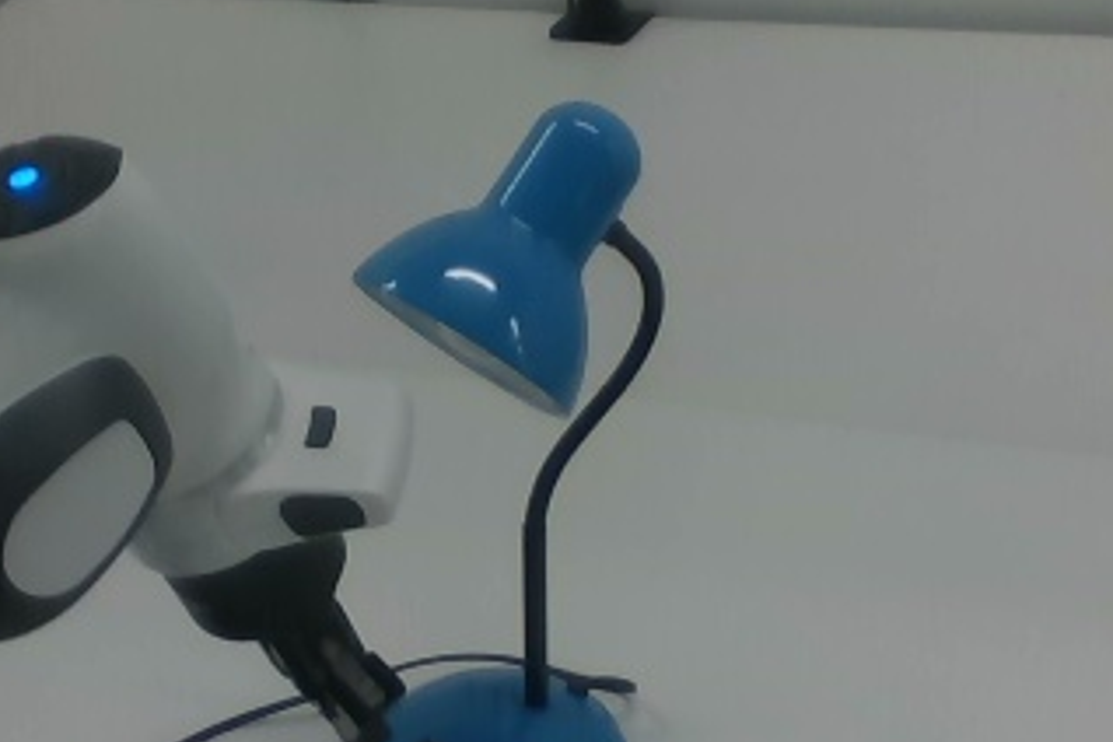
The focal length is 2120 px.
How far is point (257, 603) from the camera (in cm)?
86.6
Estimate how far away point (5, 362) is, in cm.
72.9
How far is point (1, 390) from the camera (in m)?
0.73
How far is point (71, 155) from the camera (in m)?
0.75
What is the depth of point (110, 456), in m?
0.74
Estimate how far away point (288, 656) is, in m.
0.91
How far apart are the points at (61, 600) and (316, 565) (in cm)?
15.4
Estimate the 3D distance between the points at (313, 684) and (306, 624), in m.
0.06
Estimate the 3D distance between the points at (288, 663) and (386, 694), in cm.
4.7
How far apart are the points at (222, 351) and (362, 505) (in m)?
0.08
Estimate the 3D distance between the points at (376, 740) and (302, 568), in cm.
14.4
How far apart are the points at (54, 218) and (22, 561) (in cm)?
11.8
